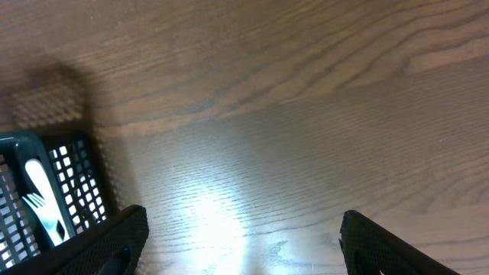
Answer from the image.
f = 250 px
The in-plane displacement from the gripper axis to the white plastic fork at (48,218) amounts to 26 centimeters to the left and 16 centimeters down.
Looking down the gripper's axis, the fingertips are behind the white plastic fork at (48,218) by 18 centimeters.
